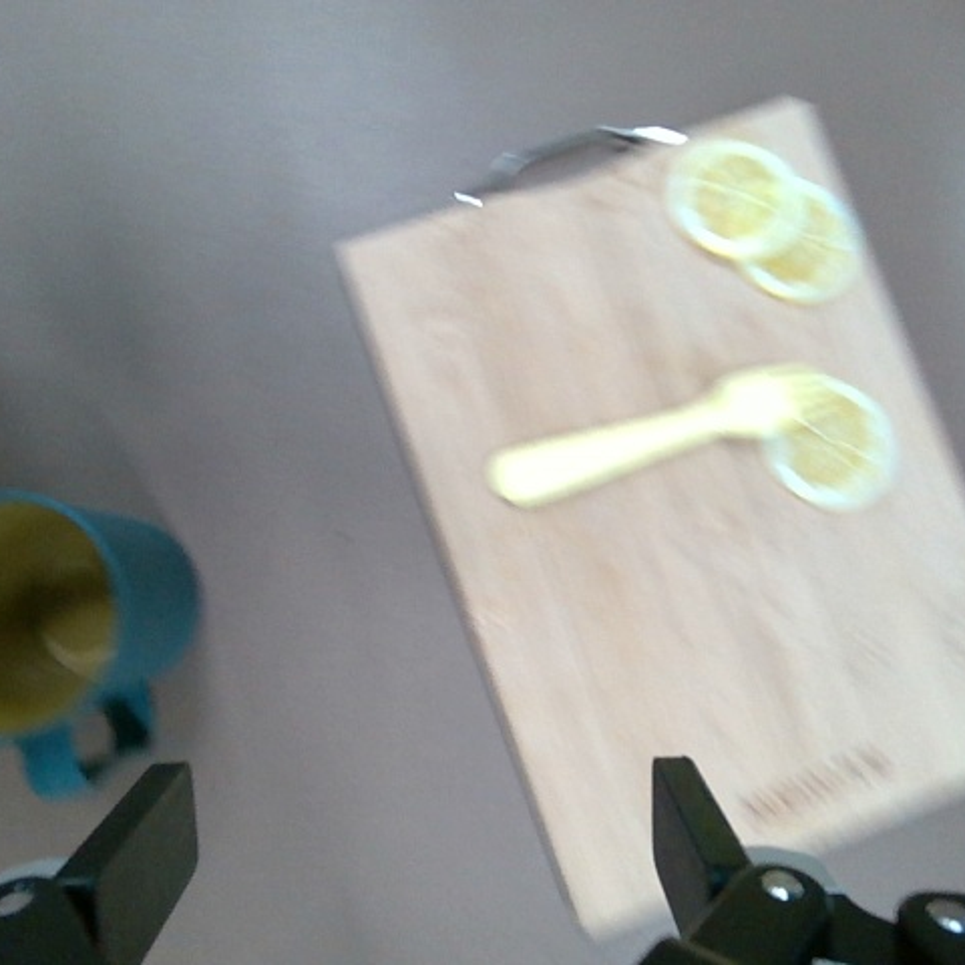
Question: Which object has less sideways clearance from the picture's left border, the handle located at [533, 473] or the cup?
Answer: the cup

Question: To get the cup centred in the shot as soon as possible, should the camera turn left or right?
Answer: left

